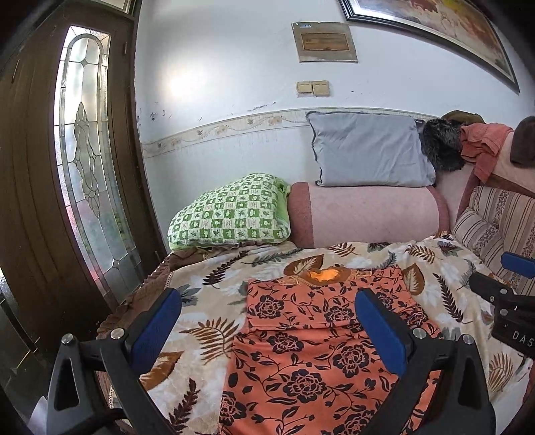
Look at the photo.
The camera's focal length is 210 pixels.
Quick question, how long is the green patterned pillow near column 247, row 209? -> It's 19.2 inches long.
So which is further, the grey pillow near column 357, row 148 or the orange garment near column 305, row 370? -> The grey pillow.
